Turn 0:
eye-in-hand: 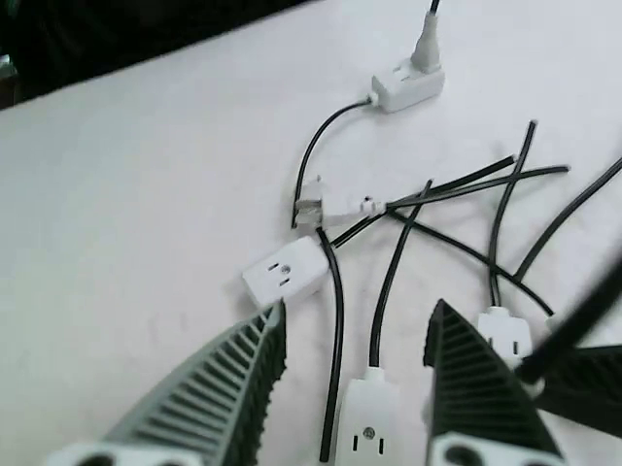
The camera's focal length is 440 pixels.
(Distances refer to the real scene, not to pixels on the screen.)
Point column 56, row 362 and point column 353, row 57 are 302 mm apart.
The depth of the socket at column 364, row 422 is 205 mm.
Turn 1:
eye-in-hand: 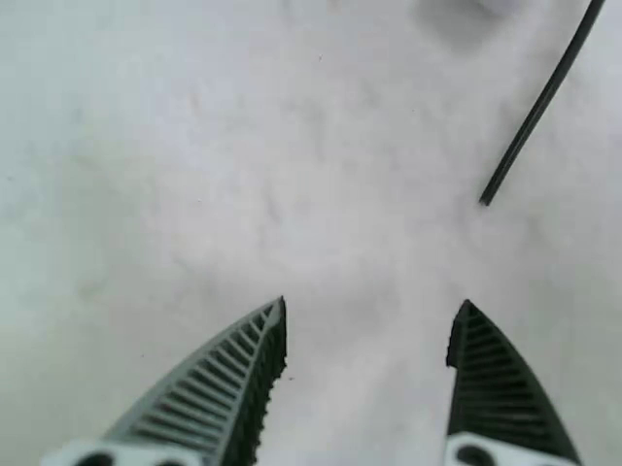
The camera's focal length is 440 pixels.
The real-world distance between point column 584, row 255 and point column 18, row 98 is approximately 233 mm.
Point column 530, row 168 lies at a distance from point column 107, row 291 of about 163 mm.
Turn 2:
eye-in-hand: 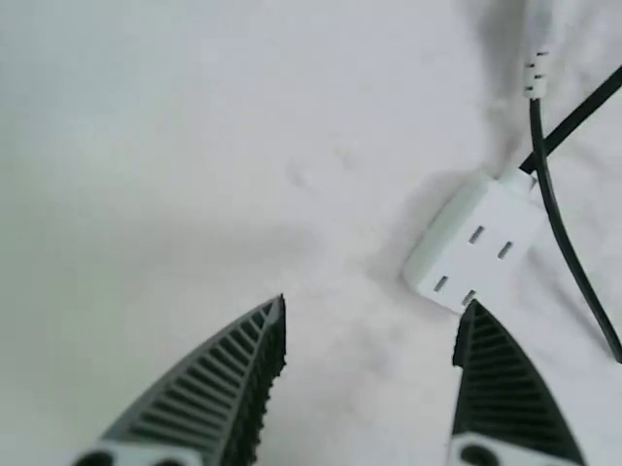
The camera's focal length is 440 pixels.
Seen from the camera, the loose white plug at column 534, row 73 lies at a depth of 144 mm.
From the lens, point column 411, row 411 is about 203 mm away.
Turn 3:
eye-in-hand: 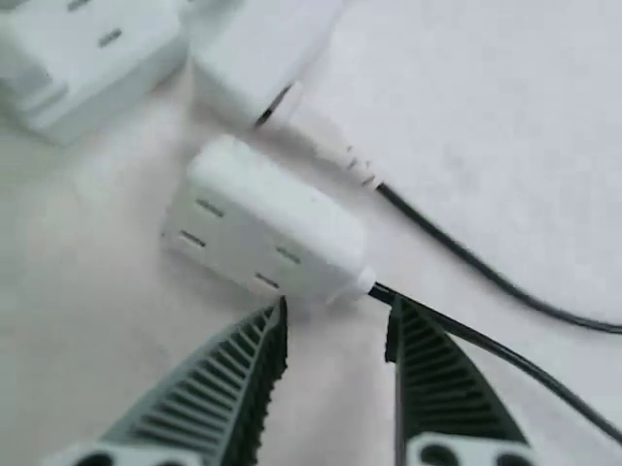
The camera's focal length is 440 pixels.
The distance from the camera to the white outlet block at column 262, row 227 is 105 mm.
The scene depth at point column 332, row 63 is 131 mm.
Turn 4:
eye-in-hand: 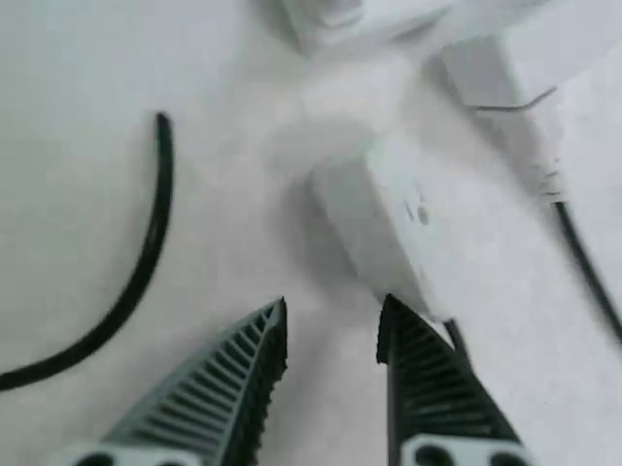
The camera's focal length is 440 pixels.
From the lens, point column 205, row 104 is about 119 mm away.
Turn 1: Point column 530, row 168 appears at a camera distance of 149 mm.
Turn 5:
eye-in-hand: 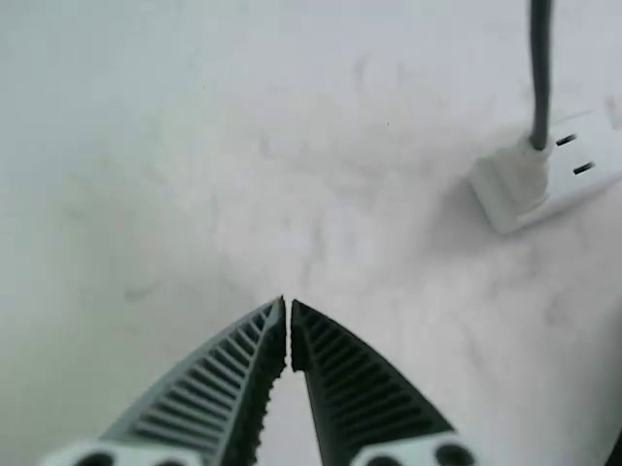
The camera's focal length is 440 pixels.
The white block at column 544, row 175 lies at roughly 142 mm from the camera.
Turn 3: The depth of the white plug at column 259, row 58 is 103 mm.
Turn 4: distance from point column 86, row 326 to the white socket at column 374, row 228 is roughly 85 mm
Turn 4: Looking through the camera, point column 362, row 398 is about 139 mm away.
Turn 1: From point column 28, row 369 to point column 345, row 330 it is 130 mm.
